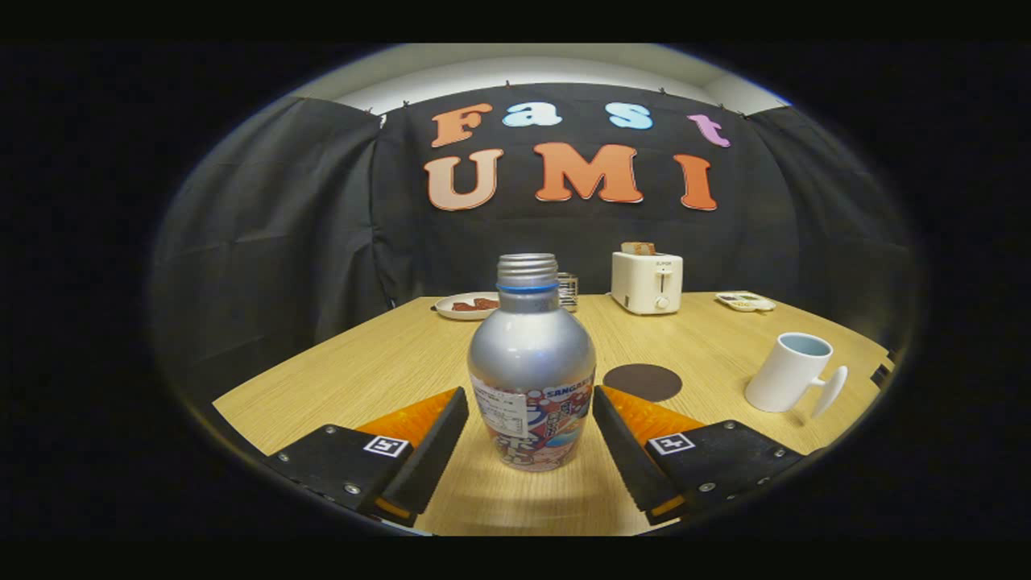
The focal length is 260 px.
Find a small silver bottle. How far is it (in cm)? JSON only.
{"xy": [532, 349], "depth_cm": 11.9}
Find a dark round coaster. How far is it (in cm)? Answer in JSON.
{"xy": [649, 381], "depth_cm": 28.4}
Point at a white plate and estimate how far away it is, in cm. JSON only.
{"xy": [474, 315], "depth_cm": 55.1}
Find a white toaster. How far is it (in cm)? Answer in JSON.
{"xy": [646, 275], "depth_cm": 49.6}
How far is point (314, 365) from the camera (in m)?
0.335
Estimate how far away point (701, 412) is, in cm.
20.9
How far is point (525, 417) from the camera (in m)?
0.126
